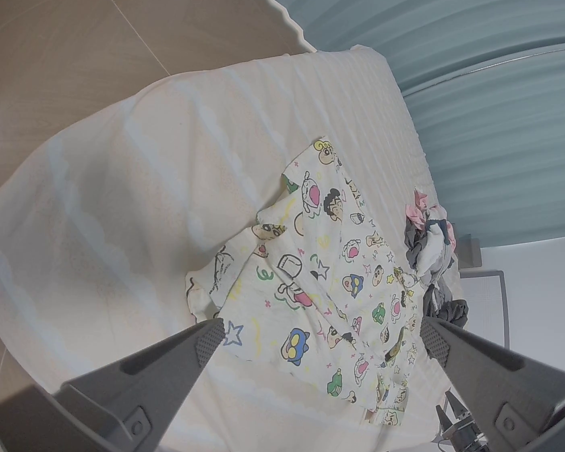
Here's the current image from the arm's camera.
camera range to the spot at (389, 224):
19.3 inches
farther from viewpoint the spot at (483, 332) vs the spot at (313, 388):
the spot at (483, 332)
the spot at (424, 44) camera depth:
30.3 inches
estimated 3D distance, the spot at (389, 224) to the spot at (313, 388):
16.3 inches
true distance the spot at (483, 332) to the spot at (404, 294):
57.5 inches
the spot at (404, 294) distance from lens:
18.5 inches
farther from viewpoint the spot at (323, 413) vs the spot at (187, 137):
the spot at (323, 413)
